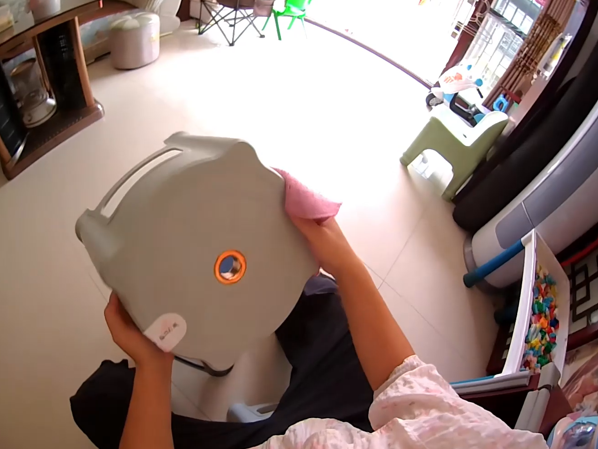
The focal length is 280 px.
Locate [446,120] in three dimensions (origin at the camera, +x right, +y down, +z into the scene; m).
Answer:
(0.956, -0.653, 1.514)

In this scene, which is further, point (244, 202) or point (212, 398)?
point (212, 398)

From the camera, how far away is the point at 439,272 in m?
1.17

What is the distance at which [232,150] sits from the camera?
287 millimetres

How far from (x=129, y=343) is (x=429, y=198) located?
4.854 ft

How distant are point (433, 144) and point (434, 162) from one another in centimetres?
41.1

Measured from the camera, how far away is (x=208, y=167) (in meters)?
0.27

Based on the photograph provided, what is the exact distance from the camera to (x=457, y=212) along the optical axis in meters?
1.36

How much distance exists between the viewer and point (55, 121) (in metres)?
0.92

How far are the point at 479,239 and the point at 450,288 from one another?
302mm

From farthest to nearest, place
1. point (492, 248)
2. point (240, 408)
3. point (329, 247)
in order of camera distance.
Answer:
point (492, 248) → point (240, 408) → point (329, 247)

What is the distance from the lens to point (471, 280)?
3.859ft

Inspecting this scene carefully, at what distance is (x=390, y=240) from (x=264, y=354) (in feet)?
2.33

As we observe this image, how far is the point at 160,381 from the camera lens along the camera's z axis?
0.27 metres

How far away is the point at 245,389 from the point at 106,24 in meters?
2.22

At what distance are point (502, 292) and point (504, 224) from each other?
0.45 m

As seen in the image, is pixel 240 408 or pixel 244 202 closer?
pixel 244 202

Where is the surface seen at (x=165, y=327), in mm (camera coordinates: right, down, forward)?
(-139, 110, 259)

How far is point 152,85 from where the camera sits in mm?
1413

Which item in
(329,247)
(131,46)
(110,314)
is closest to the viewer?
(110,314)

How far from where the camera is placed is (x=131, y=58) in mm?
1289

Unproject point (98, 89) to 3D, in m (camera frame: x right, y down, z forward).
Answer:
(-1.199, -0.857, 1.245)

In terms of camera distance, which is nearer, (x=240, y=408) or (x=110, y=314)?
(x=110, y=314)
